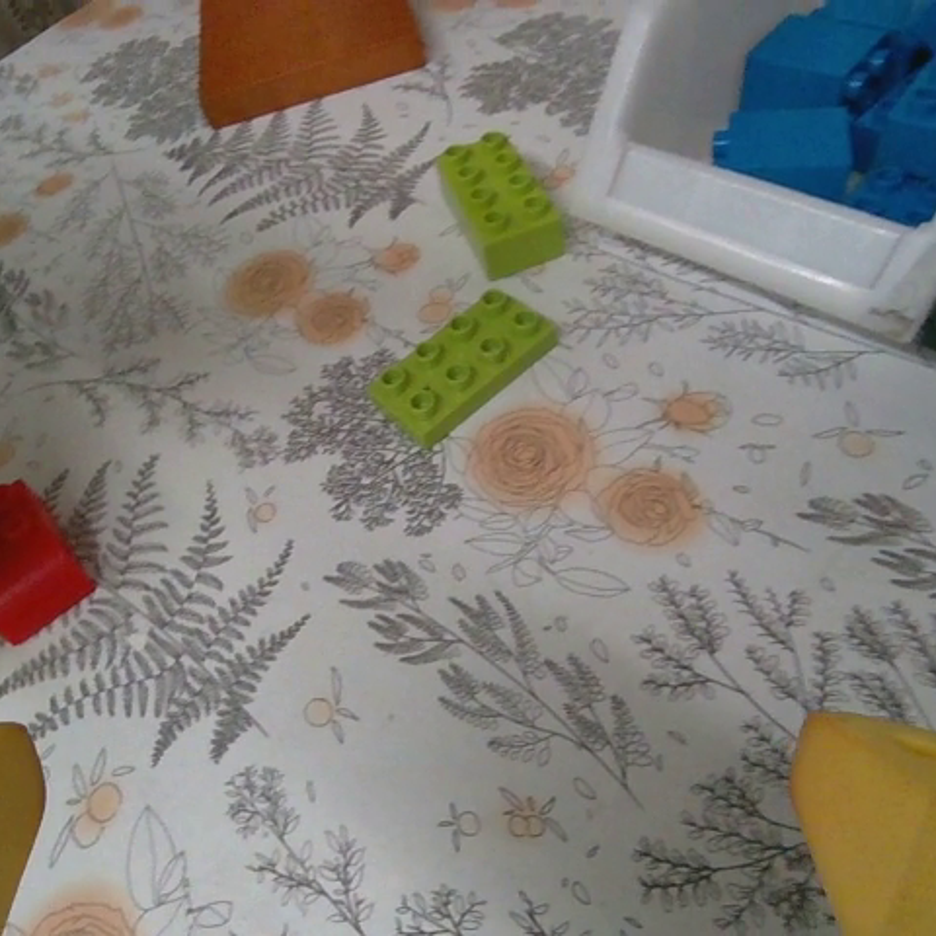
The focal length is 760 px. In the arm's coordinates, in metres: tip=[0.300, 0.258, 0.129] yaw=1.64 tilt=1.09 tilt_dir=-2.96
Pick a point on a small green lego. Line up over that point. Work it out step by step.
Small green lego: at (465, 365)
Where the gripper would land: (514, 888)
Error right in the picture ≈ 0.000 m
Error up in the picture ≈ 0.156 m
Picture right, in the arm's axes = (cos(yaw), sin(yaw)) = (cos(1.64), sin(1.64)) = (-0.069, 0.998)
Picture up, in the arm's axes = (-sin(yaw), cos(yaw)) = (-0.998, -0.069)
Move = error right · picture right + error up · picture up = 0.000 · (-0.069, 0.998) + 0.156 · (-0.998, -0.069) = (-0.156, -0.011) m
New position = tip + move = (0.300, 0.258) + (-0.156, -0.011) = (0.144, 0.247) m
Distance to move = √((-0.156)² + (-0.011)²) = 0.156 m
Lined up to begin with (within 0.02 m)? 0.156 ≥ 0.02, so no
